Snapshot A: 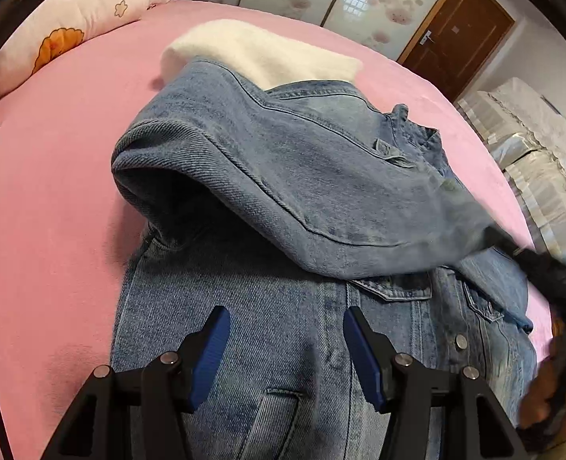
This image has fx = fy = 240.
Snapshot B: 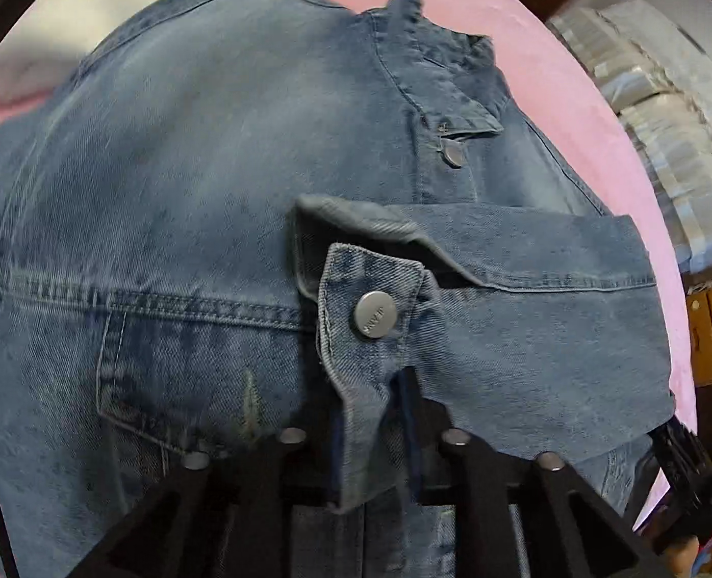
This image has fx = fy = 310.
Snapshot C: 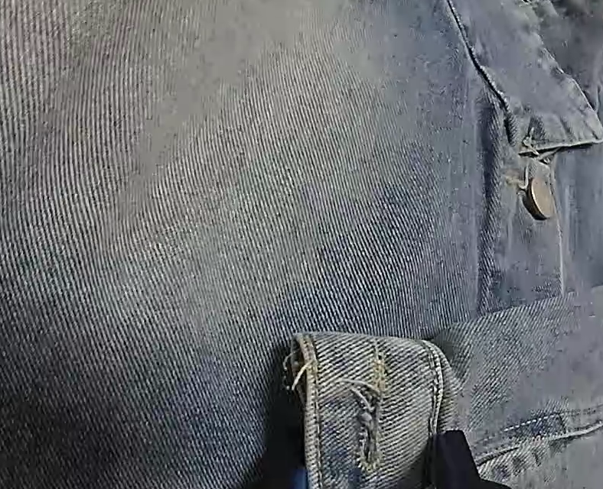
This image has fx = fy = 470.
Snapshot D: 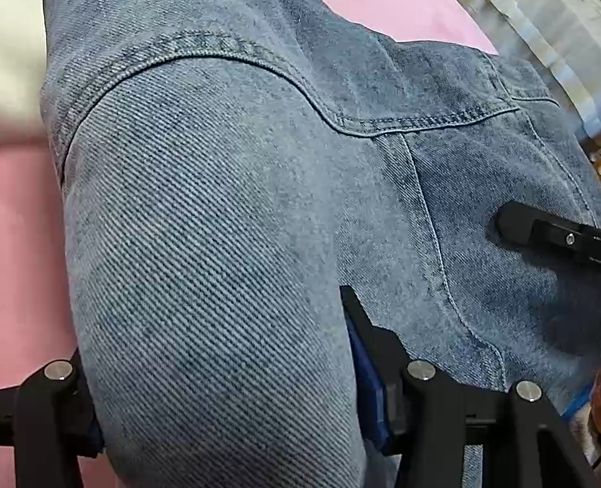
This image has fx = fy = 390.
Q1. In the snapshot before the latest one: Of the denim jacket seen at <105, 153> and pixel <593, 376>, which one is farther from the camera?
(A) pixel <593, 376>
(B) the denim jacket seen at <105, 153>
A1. A

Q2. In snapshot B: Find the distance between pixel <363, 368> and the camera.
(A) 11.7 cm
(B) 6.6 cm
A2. A

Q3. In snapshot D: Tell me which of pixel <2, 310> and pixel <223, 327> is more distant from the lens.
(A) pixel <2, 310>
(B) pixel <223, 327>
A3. A

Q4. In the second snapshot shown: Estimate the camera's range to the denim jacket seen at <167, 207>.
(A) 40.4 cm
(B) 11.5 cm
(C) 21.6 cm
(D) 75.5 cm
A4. B

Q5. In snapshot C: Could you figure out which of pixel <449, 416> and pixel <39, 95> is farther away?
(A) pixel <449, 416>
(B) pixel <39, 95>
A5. A

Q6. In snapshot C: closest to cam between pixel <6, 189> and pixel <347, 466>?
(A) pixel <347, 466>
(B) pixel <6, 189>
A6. B

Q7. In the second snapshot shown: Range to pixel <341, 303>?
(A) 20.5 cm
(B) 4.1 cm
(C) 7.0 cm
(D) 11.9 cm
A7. D

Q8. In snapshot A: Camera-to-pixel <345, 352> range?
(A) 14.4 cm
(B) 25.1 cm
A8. A

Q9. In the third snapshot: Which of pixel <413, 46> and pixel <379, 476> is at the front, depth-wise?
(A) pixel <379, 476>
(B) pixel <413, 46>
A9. A

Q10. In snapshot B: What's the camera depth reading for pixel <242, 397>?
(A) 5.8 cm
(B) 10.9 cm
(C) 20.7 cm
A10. B

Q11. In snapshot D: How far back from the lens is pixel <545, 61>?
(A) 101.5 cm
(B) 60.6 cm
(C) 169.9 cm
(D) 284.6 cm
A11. A

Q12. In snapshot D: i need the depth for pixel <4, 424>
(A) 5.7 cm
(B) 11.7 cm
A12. A

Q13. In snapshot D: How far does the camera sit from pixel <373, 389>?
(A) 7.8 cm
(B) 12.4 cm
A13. A

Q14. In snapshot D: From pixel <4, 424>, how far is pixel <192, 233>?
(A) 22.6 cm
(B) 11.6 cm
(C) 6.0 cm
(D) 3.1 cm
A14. C

